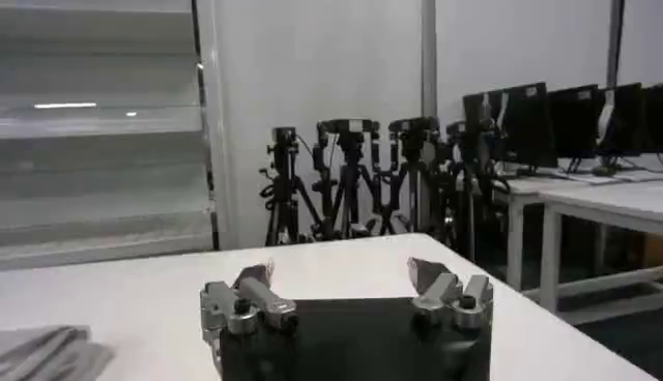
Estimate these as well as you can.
**Question:** How far is pixel (528, 195) from pixel (450, 216)? [centimeters] Digits only.
**Answer:** 31

**Question:** From the camera, how far is pixel (580, 355)? [centimeters] Digits only.
**Answer:** 34

**Question:** Pixel (250, 65) is less than 100 cm from camera, true?
**Answer:** no

**Question:** What is the depth value of pixel (450, 216)? [centimeters] Digits only.
**Answer:** 130

**Question:** Is pixel (528, 195) further back in the scene than pixel (596, 243)?
**Answer:** no

